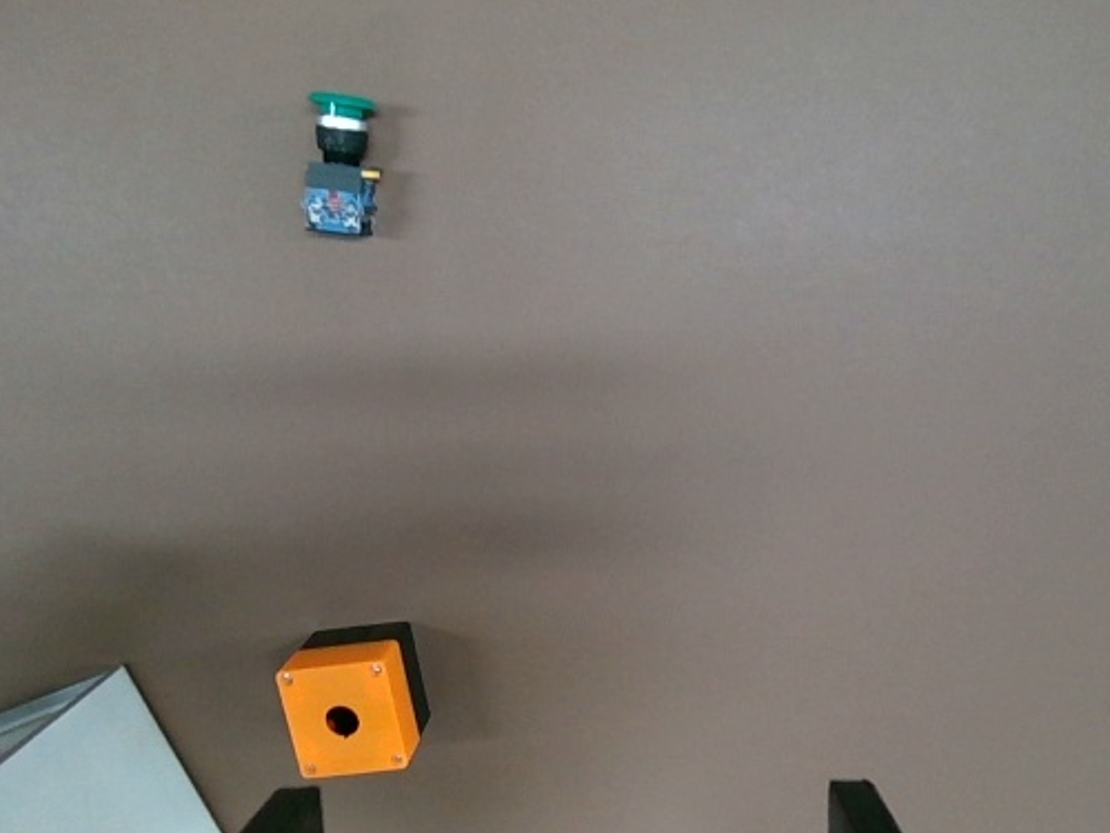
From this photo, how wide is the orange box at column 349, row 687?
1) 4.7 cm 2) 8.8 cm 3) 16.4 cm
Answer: 2) 8.8 cm
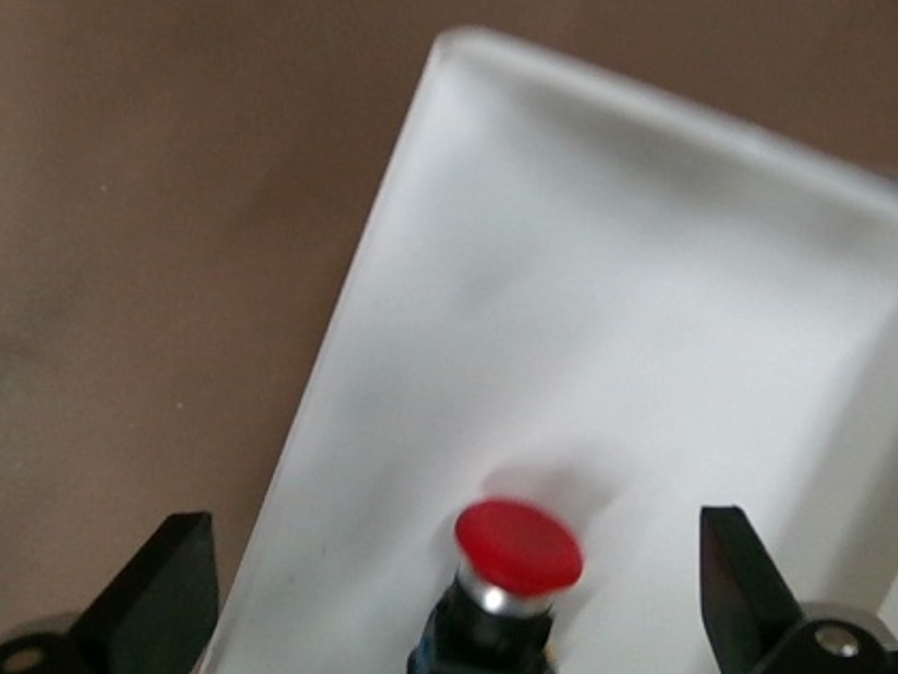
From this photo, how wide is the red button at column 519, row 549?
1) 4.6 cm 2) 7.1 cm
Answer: 1) 4.6 cm
